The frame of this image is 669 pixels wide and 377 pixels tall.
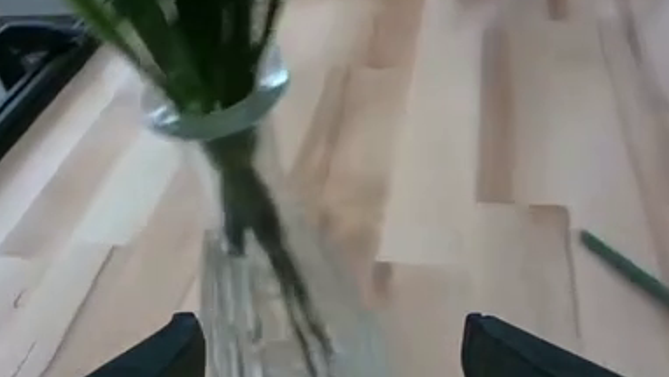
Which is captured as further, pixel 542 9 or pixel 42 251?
pixel 542 9

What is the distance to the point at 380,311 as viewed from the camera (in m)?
0.25

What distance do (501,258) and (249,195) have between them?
164 mm

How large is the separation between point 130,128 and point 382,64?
0.18 metres

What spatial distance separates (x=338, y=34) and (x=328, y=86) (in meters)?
0.07

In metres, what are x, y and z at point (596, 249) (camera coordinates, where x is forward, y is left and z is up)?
(0.264, -0.117, -0.028)

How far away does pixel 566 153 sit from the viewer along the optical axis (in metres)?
0.32

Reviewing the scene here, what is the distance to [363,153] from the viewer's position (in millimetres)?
336

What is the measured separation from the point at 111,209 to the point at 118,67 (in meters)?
0.18

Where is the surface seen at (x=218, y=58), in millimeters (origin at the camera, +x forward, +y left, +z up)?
(113, 23, 26)

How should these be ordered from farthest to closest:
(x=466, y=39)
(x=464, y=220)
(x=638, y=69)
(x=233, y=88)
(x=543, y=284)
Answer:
(x=466, y=39), (x=638, y=69), (x=464, y=220), (x=543, y=284), (x=233, y=88)

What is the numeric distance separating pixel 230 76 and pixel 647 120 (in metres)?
0.28

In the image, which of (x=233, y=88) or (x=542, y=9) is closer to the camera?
(x=233, y=88)

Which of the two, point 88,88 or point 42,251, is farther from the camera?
point 88,88

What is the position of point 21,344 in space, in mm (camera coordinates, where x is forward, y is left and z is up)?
(259, 153, -76)

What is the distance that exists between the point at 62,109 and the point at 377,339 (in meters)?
0.31

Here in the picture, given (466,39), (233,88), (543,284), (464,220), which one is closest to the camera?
(233,88)

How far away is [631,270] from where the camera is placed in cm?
25.2

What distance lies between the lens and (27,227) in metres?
0.32

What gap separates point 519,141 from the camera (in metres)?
0.33

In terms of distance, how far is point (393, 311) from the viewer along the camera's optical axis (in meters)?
0.25

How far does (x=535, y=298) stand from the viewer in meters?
0.25

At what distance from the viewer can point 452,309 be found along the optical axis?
0.25 meters
